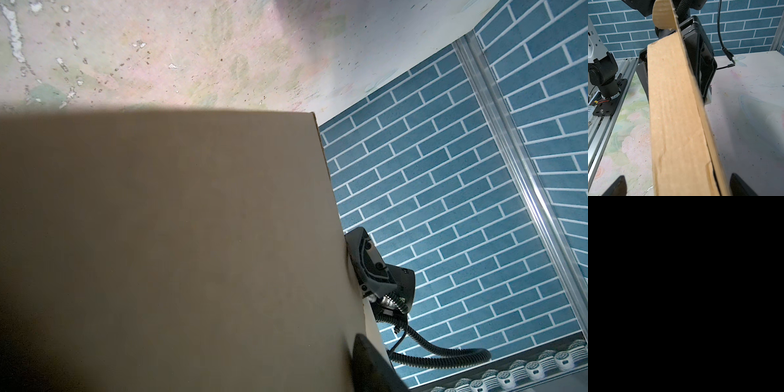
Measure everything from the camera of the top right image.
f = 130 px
How far left/right, up/down and in/out from the fingertips is the box at [677, 114]?
Should be 3 millimetres to the right, 42 millimetres up and 15 millimetres forward.
